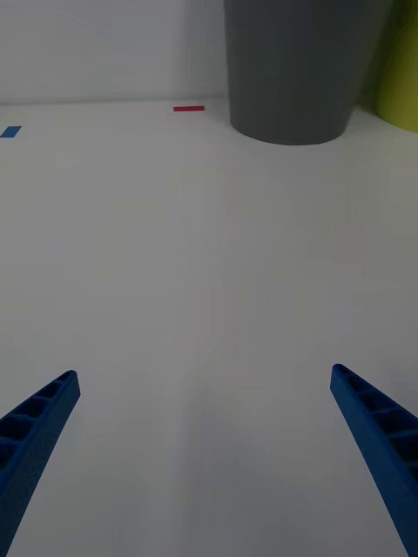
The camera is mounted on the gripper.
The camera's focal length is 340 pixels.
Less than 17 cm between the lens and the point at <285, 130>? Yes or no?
No

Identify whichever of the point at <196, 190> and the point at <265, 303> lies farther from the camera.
point at <196, 190>

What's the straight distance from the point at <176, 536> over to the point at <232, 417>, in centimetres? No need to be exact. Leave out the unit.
6

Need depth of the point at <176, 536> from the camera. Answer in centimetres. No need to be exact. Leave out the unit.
15

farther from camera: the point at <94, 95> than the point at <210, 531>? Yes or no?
Yes

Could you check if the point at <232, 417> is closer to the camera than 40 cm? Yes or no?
Yes

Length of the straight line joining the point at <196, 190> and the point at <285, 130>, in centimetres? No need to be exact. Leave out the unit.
15

